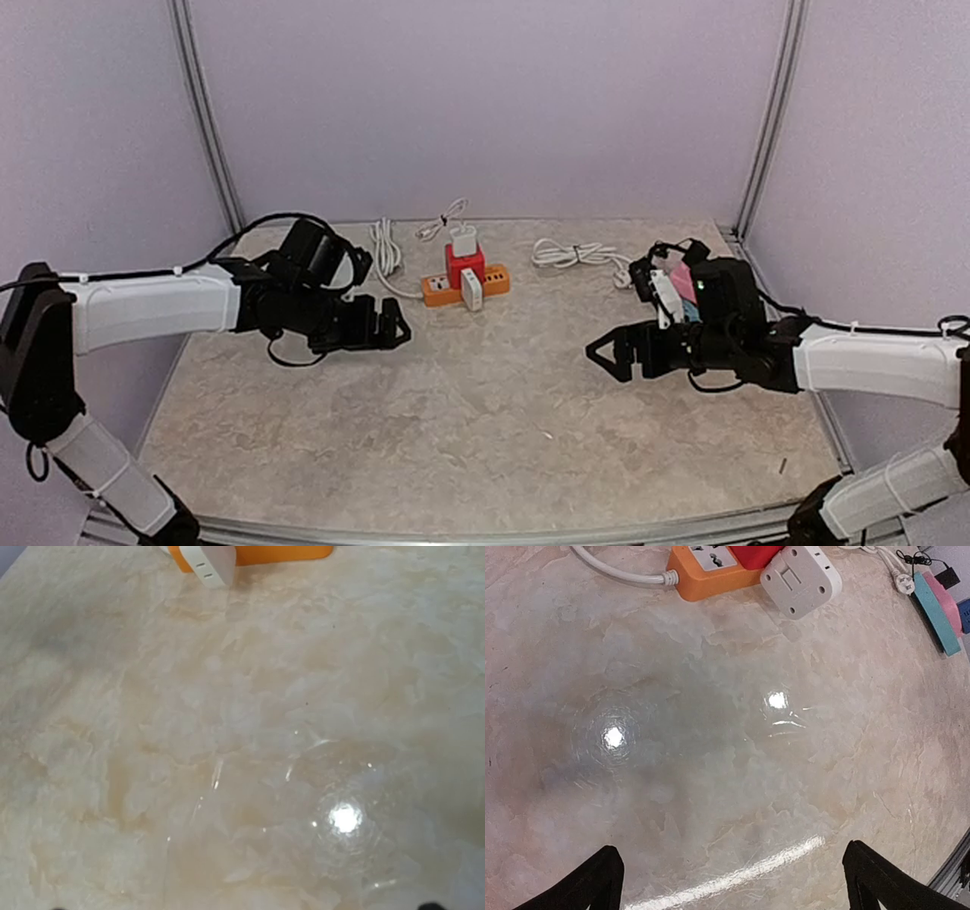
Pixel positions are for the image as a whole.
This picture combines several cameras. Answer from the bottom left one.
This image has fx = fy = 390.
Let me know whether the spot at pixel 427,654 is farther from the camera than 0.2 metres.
Yes
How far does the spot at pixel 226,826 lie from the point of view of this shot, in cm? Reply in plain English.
The range from the camera to the spot at pixel 226,826 is 24.2 centimetres.
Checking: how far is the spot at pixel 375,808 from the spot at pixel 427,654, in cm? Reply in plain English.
The actual distance between the spot at pixel 375,808 and the spot at pixel 427,654 is close to 11.0 centimetres.
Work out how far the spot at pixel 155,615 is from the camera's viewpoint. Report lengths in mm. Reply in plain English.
The estimated depth of the spot at pixel 155,615 from the camera is 365 millimetres.
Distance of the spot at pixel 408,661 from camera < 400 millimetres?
Yes
